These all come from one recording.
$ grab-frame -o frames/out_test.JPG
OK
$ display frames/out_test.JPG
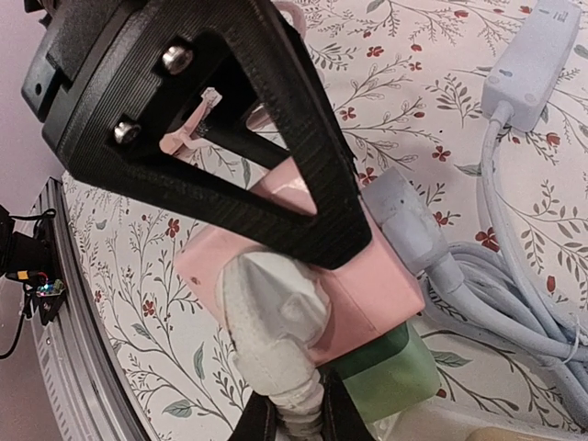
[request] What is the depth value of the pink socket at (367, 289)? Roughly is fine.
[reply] 8 centimetres
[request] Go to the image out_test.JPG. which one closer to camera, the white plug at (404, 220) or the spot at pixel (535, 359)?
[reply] the white plug at (404, 220)
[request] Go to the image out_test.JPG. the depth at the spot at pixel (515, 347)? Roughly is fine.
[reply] 13 centimetres
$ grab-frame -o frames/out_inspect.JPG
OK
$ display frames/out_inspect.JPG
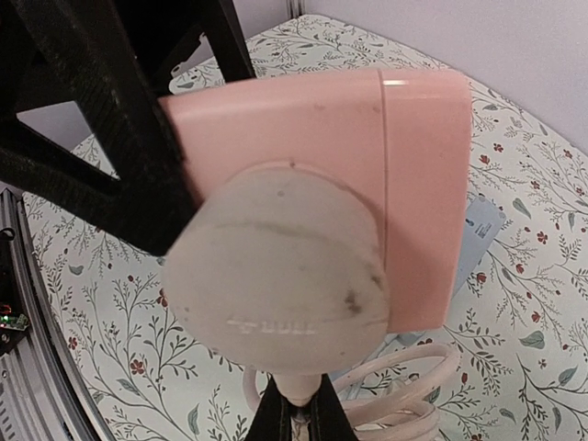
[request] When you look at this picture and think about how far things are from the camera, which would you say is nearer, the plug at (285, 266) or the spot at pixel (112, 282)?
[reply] the plug at (285, 266)
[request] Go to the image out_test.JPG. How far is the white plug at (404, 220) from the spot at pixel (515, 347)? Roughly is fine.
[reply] 12 centimetres
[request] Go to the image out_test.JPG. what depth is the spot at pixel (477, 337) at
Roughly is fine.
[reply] 15 centimetres
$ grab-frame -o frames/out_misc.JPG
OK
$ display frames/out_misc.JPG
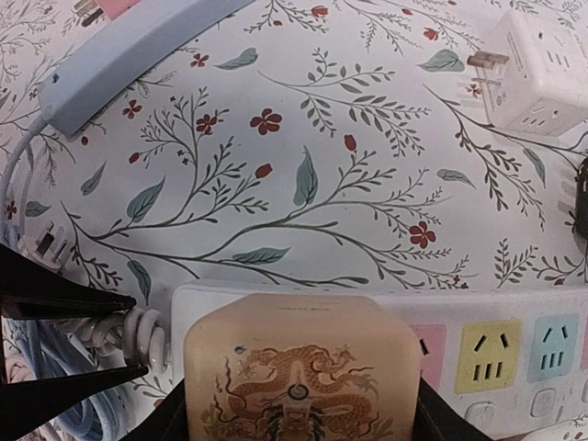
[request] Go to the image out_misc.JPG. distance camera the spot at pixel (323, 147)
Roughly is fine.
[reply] 17 centimetres
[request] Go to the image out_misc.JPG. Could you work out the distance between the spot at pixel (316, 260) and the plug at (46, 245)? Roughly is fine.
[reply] 18 centimetres
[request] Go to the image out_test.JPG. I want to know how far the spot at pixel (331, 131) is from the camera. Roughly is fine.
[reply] 7 centimetres
